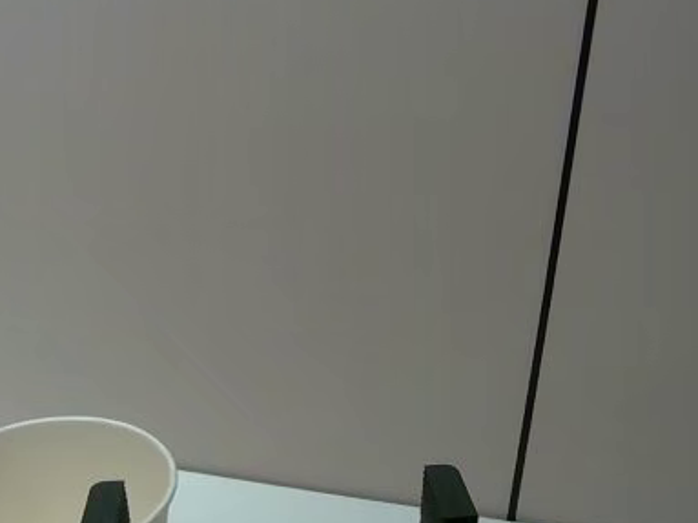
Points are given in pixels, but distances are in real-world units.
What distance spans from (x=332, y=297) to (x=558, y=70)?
158 millimetres

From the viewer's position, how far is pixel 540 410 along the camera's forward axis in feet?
1.309

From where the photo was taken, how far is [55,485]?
0.267 meters

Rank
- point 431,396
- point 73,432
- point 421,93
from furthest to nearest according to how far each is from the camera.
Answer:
point 431,396 > point 421,93 > point 73,432

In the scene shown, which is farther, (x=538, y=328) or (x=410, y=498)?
(x=410, y=498)

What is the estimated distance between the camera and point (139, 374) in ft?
1.394

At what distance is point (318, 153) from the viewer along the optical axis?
14.63 inches

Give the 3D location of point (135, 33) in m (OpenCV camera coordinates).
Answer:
(-0.110, -0.118, 0.364)

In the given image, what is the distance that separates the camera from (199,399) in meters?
0.425

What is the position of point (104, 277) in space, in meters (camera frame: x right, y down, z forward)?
(-0.143, 0.010, 0.408)

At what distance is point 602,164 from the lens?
0.357 m

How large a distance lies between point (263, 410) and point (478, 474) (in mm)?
128

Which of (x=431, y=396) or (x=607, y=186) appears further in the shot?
(x=431, y=396)

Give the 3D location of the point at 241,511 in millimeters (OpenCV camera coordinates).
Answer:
(-63, 147, 413)

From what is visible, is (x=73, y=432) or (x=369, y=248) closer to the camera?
(x=73, y=432)

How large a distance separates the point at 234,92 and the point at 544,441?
0.251 m

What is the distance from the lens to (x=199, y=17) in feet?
1.176

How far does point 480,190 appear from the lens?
1.205 feet

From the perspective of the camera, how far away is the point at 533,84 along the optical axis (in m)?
0.350

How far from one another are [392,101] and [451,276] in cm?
9.5

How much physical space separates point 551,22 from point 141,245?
0.781ft

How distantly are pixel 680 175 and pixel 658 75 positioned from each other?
48 mm

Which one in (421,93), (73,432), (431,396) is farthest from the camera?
(431,396)
